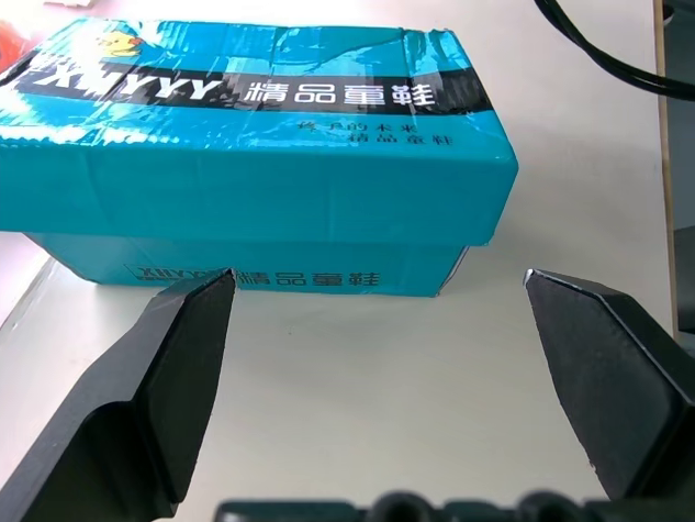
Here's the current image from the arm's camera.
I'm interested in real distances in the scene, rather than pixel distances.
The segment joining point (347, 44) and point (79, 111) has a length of 13 cm.
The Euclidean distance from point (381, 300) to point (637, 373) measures 19 cm.
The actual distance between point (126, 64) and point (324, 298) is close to 15 cm.
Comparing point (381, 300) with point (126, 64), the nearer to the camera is point (126, 64).
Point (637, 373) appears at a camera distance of 7 cm.
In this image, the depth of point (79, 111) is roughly 17 cm.
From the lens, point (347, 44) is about 22 cm away.
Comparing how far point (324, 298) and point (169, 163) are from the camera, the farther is point (324, 298).
